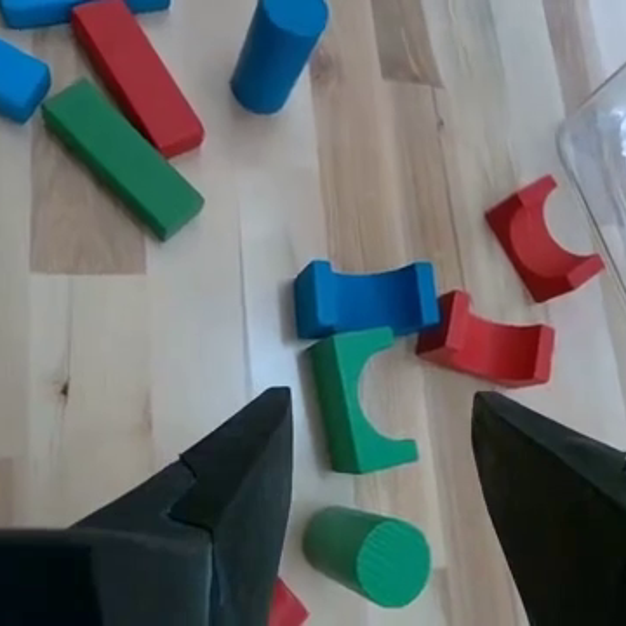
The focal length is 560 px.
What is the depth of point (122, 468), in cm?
22.7
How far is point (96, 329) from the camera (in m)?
0.235
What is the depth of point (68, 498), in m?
0.218
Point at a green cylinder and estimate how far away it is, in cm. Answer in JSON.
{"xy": [366, 557], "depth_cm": 19.4}
